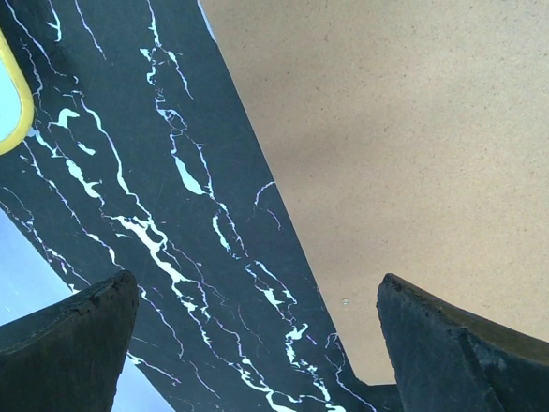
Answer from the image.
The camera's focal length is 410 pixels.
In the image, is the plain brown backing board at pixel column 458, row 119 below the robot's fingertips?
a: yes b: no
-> b: no
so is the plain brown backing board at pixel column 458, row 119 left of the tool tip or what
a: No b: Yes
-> a: No
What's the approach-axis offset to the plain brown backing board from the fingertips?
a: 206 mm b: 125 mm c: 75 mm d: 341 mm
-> c: 75 mm
